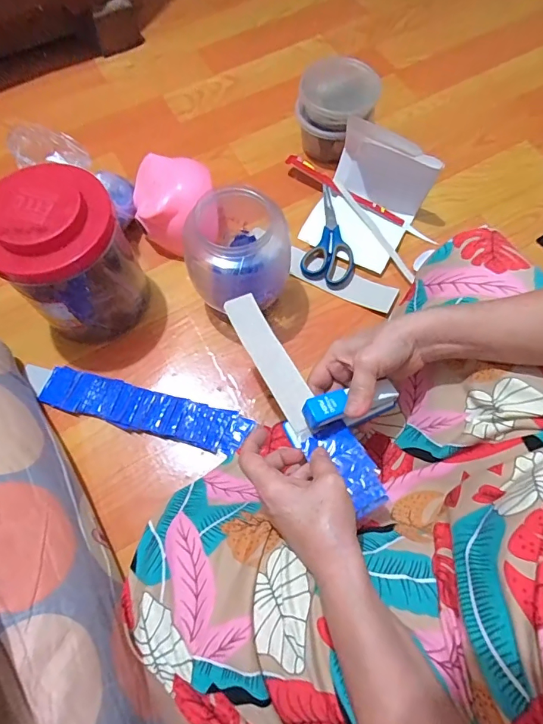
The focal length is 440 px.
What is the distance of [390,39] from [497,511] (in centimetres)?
85.9

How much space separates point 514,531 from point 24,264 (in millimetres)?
486

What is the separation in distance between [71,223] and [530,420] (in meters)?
0.48

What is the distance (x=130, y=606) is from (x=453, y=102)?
839mm

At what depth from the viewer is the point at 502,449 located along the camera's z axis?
40.5cm

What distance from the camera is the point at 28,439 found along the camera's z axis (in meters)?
0.46

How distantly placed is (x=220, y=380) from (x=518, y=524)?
13.86 inches

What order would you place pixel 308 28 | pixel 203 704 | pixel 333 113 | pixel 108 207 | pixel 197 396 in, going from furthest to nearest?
pixel 308 28 → pixel 333 113 → pixel 197 396 → pixel 108 207 → pixel 203 704

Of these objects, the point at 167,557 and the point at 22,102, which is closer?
the point at 167,557

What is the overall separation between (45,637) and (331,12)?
1.09 m

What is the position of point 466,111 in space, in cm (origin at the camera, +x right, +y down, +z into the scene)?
(31.8, -40.9, 71.8)

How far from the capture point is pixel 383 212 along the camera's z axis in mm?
646

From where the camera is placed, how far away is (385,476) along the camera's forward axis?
48.6 centimetres

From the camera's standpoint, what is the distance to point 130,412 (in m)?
0.54

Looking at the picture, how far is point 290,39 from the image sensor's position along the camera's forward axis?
89.2 centimetres

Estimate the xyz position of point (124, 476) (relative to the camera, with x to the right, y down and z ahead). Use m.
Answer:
(-0.173, 0.135, 0.519)

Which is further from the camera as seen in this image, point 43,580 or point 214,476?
point 214,476

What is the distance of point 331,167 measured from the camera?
2.286 feet

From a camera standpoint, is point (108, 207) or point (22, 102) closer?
point (108, 207)

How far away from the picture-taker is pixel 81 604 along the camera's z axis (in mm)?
396

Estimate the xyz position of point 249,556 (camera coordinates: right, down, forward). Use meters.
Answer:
(-0.018, 0.162, 0.365)

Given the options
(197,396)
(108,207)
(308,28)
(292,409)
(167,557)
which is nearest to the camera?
(167,557)

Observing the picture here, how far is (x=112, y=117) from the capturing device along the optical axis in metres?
0.76
